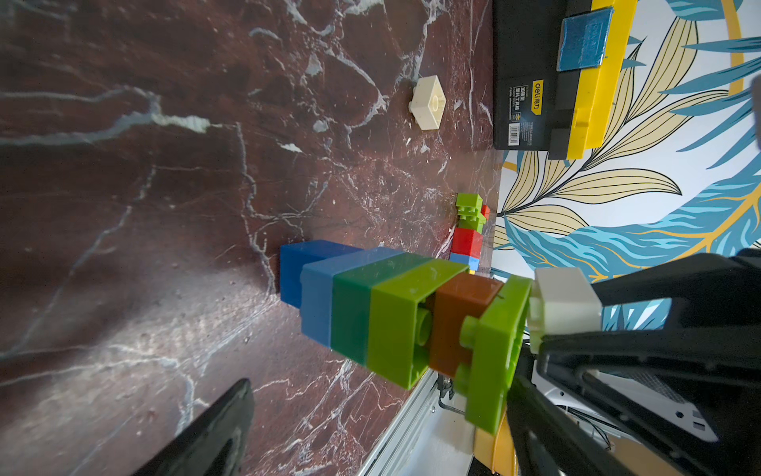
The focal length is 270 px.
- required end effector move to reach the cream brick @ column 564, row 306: right: 7.2 centimetres, then up: 1.8 centimetres, then forward: 1.9 centimetres
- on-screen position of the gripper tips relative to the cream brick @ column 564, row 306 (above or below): below
